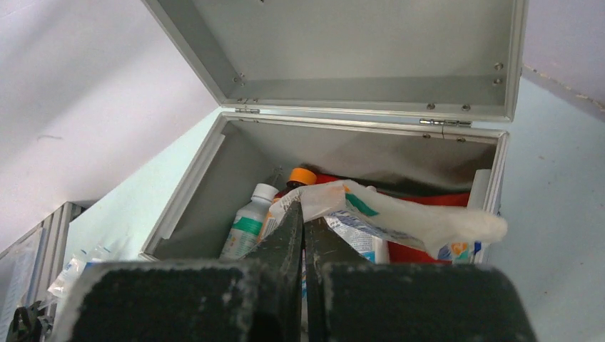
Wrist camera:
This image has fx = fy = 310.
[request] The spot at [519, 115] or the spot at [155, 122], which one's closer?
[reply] the spot at [519, 115]
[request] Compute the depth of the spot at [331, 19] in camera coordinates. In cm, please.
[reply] 21.5 cm
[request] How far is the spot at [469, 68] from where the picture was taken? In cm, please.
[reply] 19.8 cm
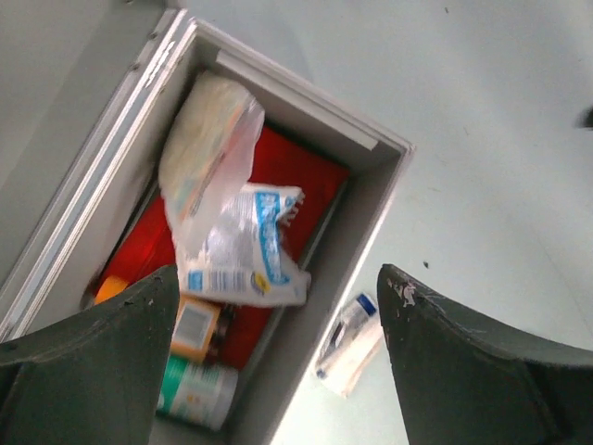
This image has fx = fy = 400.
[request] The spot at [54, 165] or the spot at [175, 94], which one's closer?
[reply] the spot at [54, 165]
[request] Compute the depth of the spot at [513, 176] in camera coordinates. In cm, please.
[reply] 40.0 cm
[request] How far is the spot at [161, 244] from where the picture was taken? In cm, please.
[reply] 29.8 cm
